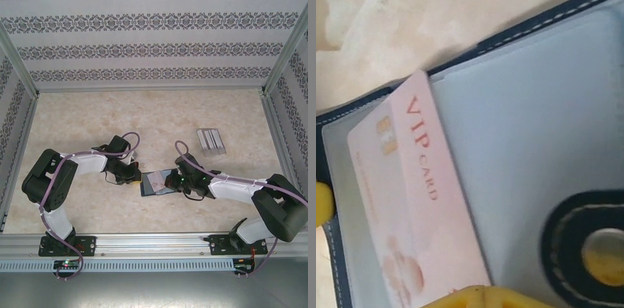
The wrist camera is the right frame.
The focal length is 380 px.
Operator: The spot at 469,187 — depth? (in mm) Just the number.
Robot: 108
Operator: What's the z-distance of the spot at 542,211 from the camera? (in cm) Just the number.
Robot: 9.5
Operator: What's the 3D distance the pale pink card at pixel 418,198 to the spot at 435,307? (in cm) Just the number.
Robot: 4.9
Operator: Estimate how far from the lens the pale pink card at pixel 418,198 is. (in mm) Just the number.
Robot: 122
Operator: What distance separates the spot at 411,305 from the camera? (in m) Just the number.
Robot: 0.129
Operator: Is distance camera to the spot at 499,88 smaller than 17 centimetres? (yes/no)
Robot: yes
